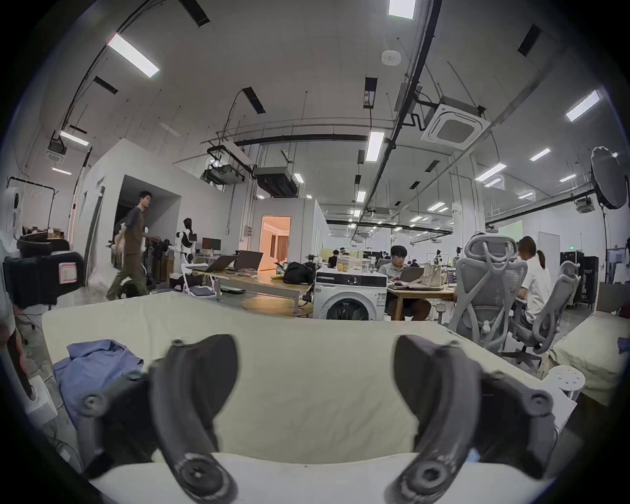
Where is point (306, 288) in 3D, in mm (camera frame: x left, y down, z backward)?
(59, 261, -1319)

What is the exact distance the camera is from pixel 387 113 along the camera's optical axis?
13.842ft

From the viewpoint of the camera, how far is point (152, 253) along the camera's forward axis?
11.539 ft

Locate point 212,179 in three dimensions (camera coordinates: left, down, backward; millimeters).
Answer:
(3535, -2511, -5488)

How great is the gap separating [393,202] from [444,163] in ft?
11.170

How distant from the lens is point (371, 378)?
49.3 centimetres

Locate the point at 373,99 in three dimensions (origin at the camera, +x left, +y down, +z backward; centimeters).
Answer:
(-161.2, -416.7, -380.6)

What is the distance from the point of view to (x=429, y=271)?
4.631ft

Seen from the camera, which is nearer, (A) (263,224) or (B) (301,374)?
(B) (301,374)

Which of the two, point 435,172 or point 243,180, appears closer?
point 243,180

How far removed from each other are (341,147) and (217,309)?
7.160m

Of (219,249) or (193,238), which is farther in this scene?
(219,249)

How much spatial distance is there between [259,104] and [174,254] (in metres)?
4.934

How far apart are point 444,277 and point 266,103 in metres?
5.959

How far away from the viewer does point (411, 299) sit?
1.823 m

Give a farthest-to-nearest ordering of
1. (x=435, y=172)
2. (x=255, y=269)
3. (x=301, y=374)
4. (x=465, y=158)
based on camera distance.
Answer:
(x=435, y=172) → (x=465, y=158) → (x=255, y=269) → (x=301, y=374)

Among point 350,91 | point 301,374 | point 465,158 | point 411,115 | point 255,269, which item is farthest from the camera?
point 465,158

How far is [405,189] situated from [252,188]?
7.396m

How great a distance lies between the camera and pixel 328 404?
37.0 cm

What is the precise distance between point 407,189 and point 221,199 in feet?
28.253

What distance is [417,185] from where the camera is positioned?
8446 millimetres

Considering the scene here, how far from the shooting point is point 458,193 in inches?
207.84

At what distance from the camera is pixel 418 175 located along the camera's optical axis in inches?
296.57
